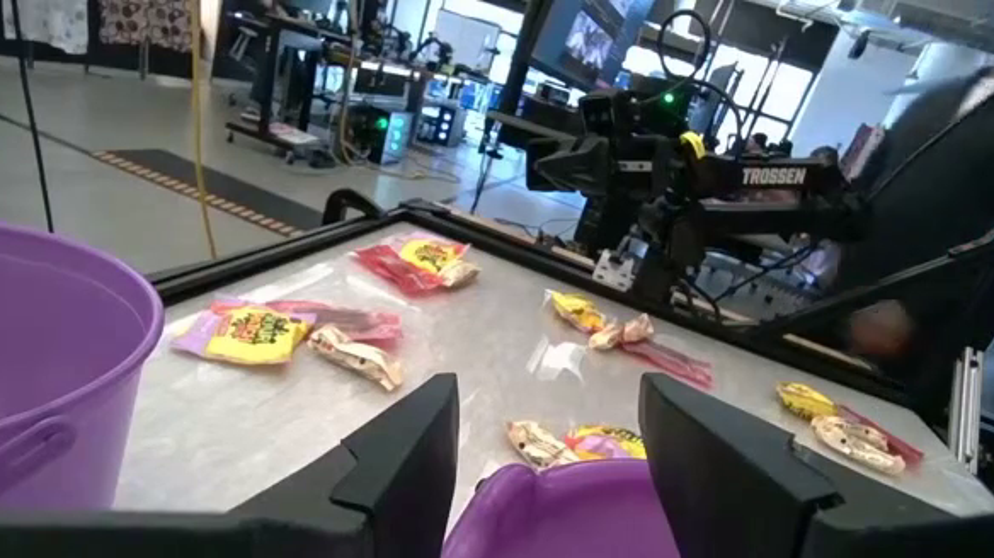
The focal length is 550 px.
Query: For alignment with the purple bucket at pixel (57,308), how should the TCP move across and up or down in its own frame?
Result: Left: 19.3 centimetres, down: 2.0 centimetres.
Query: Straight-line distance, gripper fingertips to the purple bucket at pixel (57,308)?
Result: Approximately 22.6 centimetres.
